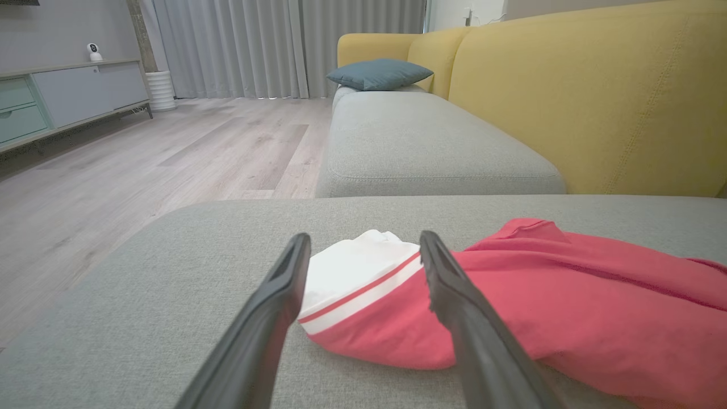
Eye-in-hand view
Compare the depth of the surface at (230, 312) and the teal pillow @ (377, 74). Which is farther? The teal pillow @ (377, 74)
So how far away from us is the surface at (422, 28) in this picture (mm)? 3102 millimeters
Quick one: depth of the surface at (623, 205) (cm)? 39.0 centimeters
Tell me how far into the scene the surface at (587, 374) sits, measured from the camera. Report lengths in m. 0.151 meters
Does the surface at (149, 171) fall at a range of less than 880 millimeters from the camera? No
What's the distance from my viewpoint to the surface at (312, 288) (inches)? 8.2 inches
